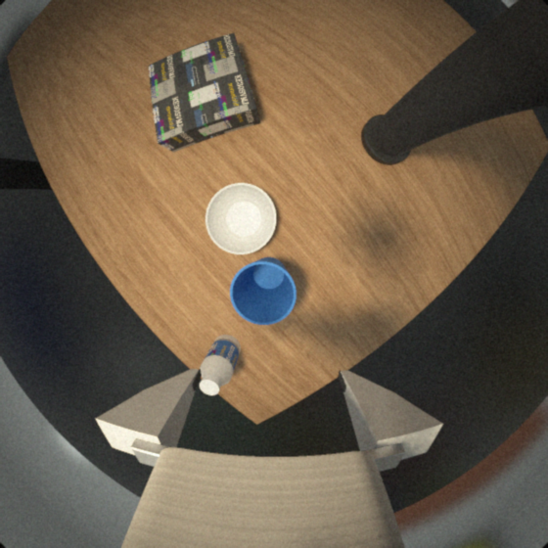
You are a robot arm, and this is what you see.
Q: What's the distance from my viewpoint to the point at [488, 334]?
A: 1.35 m.
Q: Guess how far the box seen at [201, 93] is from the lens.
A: 0.28 m.
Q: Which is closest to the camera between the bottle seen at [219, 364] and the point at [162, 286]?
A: The bottle seen at [219, 364].
